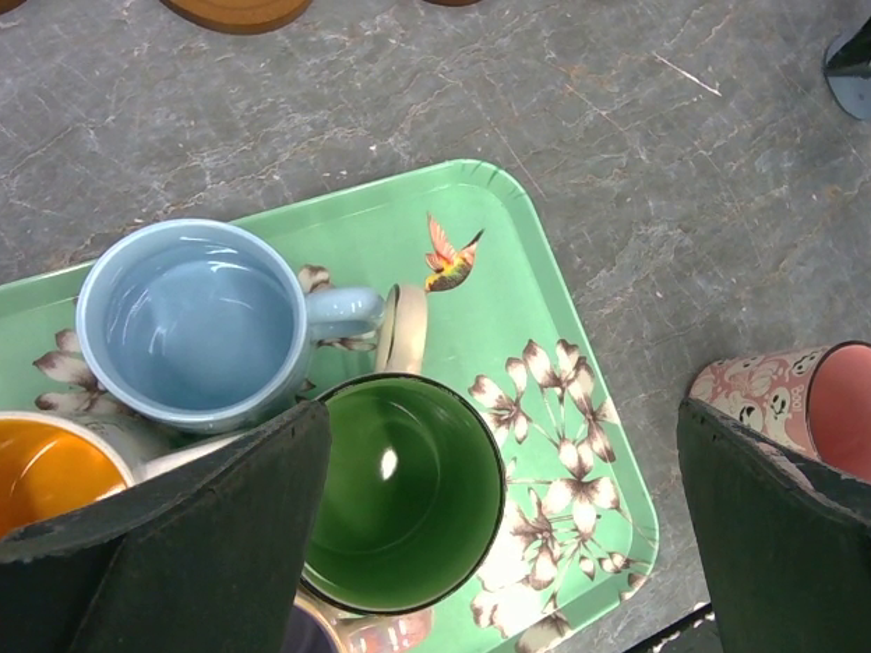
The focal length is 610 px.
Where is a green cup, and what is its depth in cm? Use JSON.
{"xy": [409, 512], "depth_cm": 32.1}
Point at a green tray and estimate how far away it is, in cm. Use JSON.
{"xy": [570, 561], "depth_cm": 39.7}
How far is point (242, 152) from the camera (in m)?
0.36
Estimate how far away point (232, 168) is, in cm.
35.9
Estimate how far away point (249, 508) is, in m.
0.10
